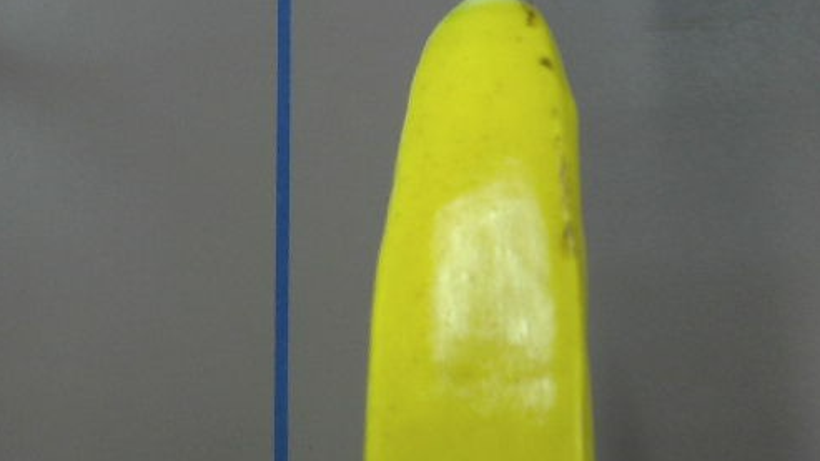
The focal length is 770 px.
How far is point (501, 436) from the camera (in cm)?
11.7
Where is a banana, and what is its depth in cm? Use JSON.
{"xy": [479, 423], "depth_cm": 11.9}
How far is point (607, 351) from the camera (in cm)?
41.3
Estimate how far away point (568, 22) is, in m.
0.439
